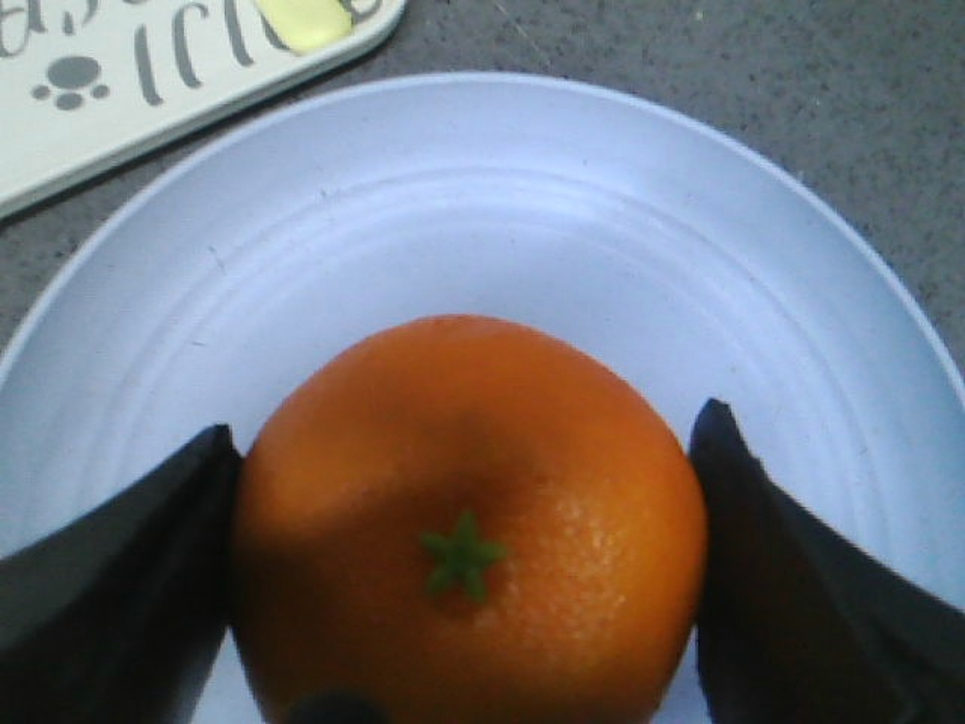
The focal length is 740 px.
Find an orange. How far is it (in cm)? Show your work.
Pixel: (468, 438)
Opposite edges: (235, 519), (704, 519)
Apparent size = 704 − 235 = 469 px
Actual size ≈ 6.4 cm
Depth = focal length × actual size ÷ apparent size = 740 × 6.4 ÷ 469 = 10.1 cm
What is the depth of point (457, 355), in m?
0.103
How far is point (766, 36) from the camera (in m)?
0.251
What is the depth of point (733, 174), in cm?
19.8
